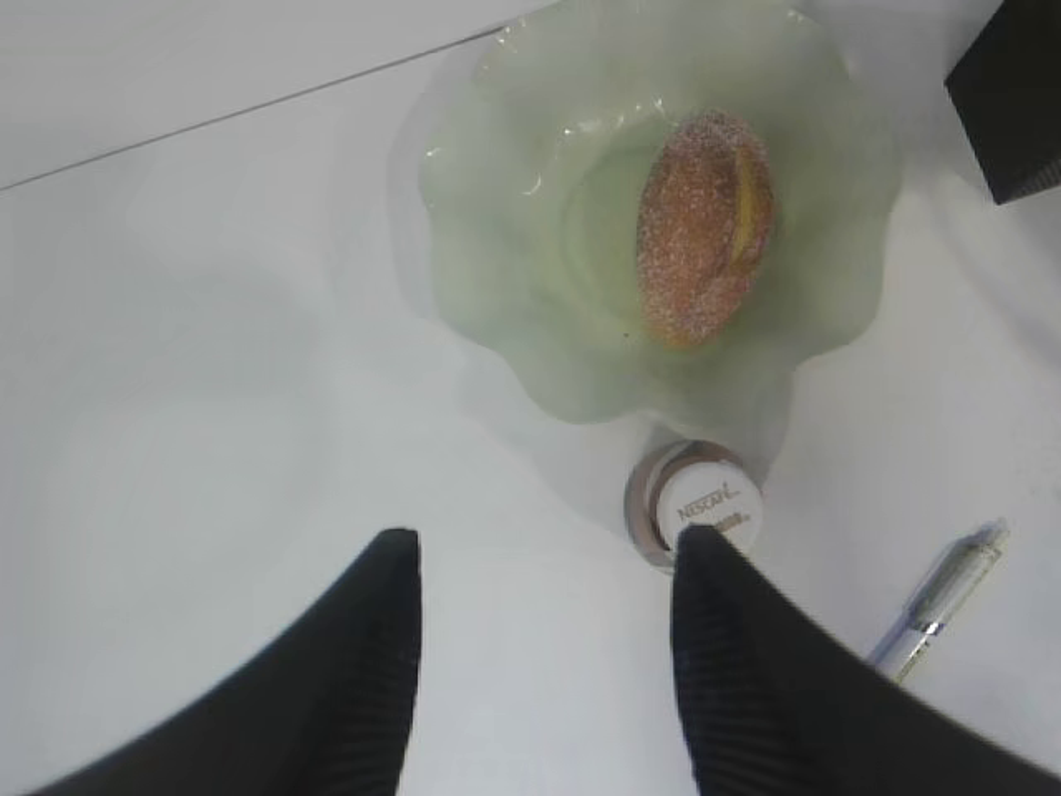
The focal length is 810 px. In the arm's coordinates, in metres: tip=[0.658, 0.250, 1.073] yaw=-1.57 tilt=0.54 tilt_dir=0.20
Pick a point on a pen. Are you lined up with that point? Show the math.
Pen: pixel (949, 587)
Where the gripper would land: (605, 529)
Error right in the image ~ 0.157 m
Error up in the image ~ -0.023 m
Image right, in the arm's axes = (cos(yaw), sin(yaw)) = (cos(-1.57), sin(-1.57)) = (0.001, -1.000)
Image up, in the arm's axes = (-sin(yaw), cos(yaw)) = (1.000, 0.001)
Move = error right * image right + error up * image up = 0.157 * (0.001, -1.000) + (-0.023) * (1.000, 0.001) = (-0.023, -0.157) m
Goal = tip + move = (0.658, 0.250) + (-0.023, -0.157) = (0.635, 0.093) m
Distance to move = sqrt((-0.023)**2 + (-0.157)**2) = 0.159 m
Lined up (within 0.02 m)? 0.159 >= 0.02, so no
